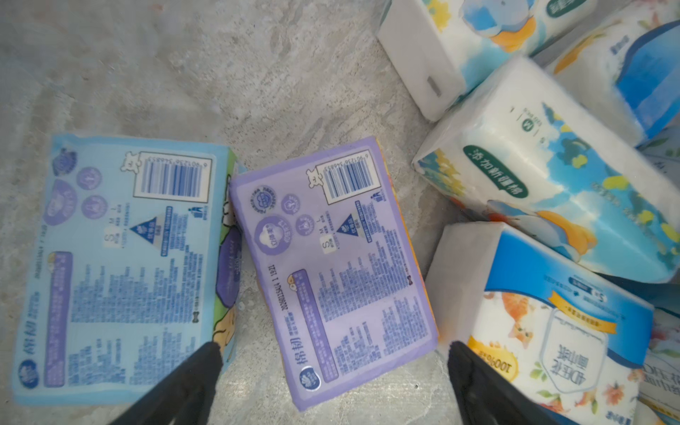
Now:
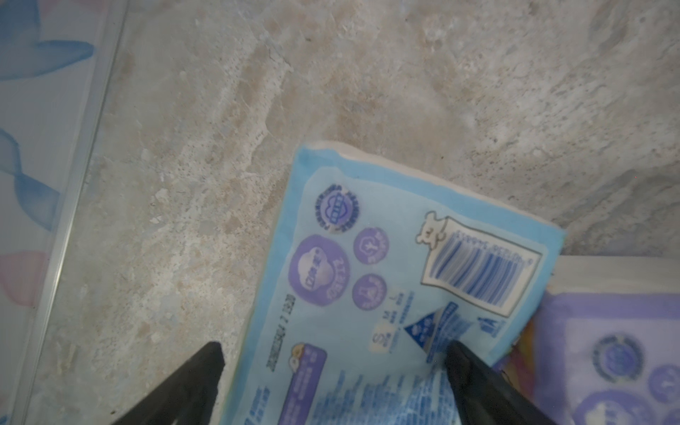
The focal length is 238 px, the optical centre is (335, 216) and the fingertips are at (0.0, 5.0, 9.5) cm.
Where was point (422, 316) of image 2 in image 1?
[145, 220]
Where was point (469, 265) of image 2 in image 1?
[164, 176]
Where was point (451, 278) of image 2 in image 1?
[158, 189]
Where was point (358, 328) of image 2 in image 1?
[91, 232]
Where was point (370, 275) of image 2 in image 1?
[92, 196]
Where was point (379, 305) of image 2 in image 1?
[104, 214]
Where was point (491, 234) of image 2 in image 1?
[174, 154]
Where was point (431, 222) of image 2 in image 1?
[130, 157]
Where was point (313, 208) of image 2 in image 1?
[56, 165]
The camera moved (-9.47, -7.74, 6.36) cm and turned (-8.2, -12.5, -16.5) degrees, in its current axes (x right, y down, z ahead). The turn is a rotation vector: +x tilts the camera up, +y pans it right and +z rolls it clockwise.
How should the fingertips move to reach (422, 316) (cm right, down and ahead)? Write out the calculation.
Same point in image 1: (145, 220)
Lens distortion: small
With the camera's turn undone = (145, 220) rotated by (8.2, 12.5, 16.5) degrees = (225, 146)
Shift in x = 225 - 422 = -197 px
Pixels from centre = 225 - 335 = -110 px
Depth = (focal length * move right - pixels from centre * move ahead) / shift = (238 * (-9.47) - (-110) * 6.36) / (-197) = (-2253.86 - (-699.6)) / (-197) = -1554.26 / (-197) = 7.9 cm
Right of the camera ~ 2.9 cm
Down from the camera ~ 3.1 cm
From the fingertips = (right, down, depth) - fingertips = (2.9, 3.1, 7.9) - (0.0, 5.0, 9.5) = (2.9, -1.9, -1.6) cm
Between the fingers? no
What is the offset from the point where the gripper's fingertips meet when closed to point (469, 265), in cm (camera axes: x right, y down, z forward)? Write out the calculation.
Same point in image 1: (164, 176)
Lens distortion: small
With the camera's turn undone = (164, 176) rotated by (8.2, 12.5, 16.5) degrees = (248, 110)
Shift in x = 248 - 469 = -221 px
Pixels from centre = 248 - 335 = -87 px
Depth = (focal length * move right - pixels from centre * move ahead) / shift = (238 * (-9.47) - (-87) * 6.36) / (-221) = (-2253.86 - (-553.32)) / (-221) = -1700.54 / (-221) = 7.7 cm
Right of the camera = (x - centre x) * depth / focal length = (469 - 335) * 7.7 / 238 = 4.3 cm
Down from the camera = (y - centre y) * depth / focal length = (265 - 216) * 7.7 / 238 = 1.6 cm
From the fingertips = (right, down, depth) - fingertips = (4.3, 1.6, 7.7) - (0.0, 5.0, 9.5) = (4.3, -3.4, -1.8) cm
Between the fingers? no
